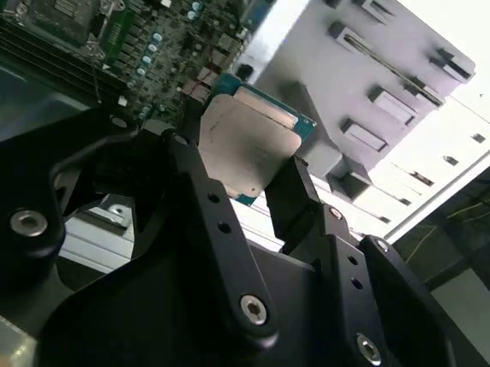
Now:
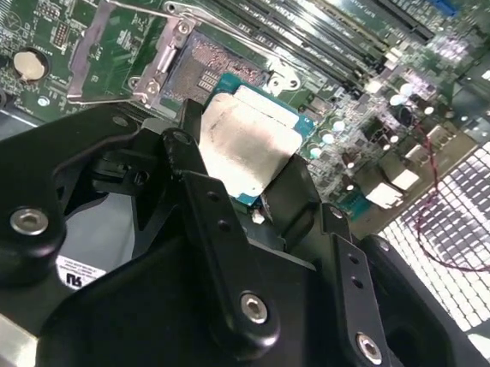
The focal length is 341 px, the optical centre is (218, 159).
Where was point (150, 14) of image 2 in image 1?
out of view
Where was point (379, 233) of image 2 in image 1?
hidden
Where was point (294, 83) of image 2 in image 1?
[121, 5]
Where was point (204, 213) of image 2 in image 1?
on the gripper
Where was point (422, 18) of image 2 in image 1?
out of view
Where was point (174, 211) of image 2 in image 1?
on the gripper
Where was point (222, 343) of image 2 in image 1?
on the gripper
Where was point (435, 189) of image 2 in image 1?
hidden
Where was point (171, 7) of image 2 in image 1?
out of view
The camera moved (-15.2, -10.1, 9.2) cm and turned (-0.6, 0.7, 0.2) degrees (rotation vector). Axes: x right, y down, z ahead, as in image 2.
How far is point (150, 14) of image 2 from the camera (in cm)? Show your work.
Same point in image 1: out of view, so can't triangulate
Depth ≈ 21.2 cm
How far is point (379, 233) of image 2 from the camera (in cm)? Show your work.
Same point in image 1: hidden, so can't triangulate
Depth ≈ 26.1 cm
